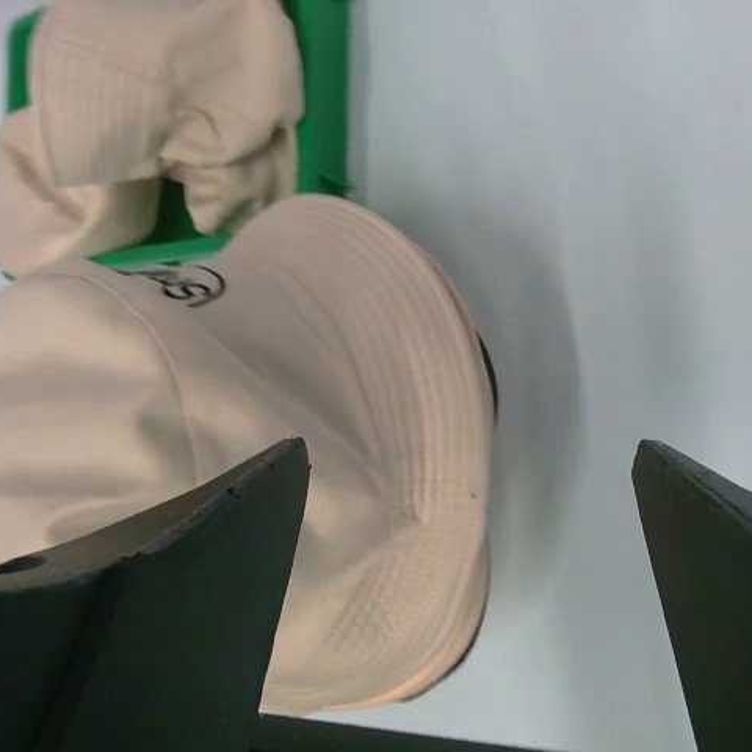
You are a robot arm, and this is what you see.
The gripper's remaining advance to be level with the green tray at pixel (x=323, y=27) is 39 centimetres.
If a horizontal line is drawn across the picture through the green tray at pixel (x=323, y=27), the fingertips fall below it.
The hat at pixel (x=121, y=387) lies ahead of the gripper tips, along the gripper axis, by 4 centimetres.
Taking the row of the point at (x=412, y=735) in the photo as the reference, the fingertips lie above it.
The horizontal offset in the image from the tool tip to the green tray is 10 centimetres to the left.
